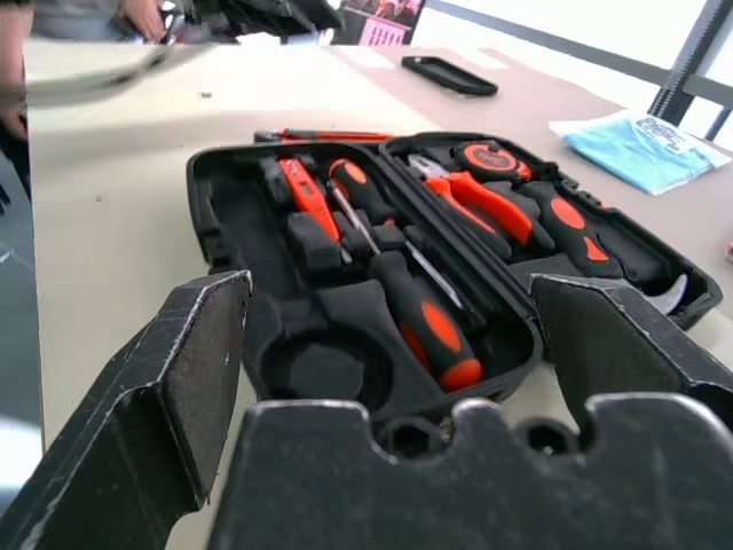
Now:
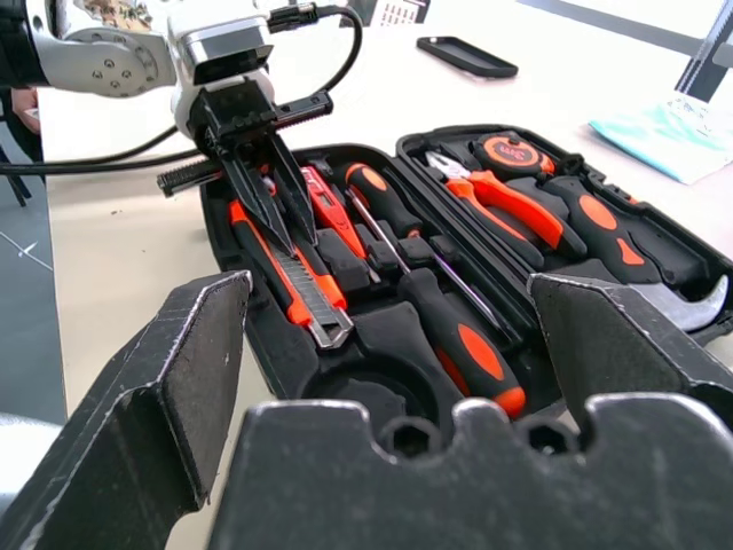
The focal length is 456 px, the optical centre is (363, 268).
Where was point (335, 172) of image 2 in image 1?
[318, 166]
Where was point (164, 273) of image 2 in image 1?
[140, 250]
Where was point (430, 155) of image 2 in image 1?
[412, 157]
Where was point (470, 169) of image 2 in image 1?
[449, 170]
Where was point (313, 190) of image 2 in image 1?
[295, 180]
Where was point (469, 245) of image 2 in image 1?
[439, 234]
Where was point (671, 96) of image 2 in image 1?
[641, 117]
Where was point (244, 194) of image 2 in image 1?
moved
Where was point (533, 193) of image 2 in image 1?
[507, 194]
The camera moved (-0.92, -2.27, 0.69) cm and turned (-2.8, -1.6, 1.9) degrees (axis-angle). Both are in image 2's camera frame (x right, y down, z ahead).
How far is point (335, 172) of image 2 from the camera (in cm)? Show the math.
Same point in image 1: (318, 166)
Lens distortion: small
With the camera's turn undone = (318, 166) rotated by (2.8, 1.6, -1.9) degrees = (327, 144)
Shift in y = 144 − 172 = -28 px
Pixels from centre = 144 − 268 = -124 px
Depth = (focal length × move down − pixels from centre × move ahead) / shift = (456 × (-2.27) − (-124) × 0.69) / (-28) = (-1035.12 − (-85.56)) / (-28) = -949.56 / (-28) = 33.9 cm
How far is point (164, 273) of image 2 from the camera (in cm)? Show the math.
Same point in image 1: (140, 250)
Lens distortion: small
With the camera's turn undone = (140, 250) rotated by (2.8, 1.6, -1.9) degrees = (154, 235)
Shift in y = 235 − 273 = -38 px
Pixels from centre = 235 − 268 = -33 px
Depth = (focal length × move down − pixels from centre × move ahead) / shift = (456 × (-2.27) − (-33) × 0.69) / (-38) = (-1035.12 − (-22.77)) / (-38) = -1012.35 / (-38) = 26.6 cm
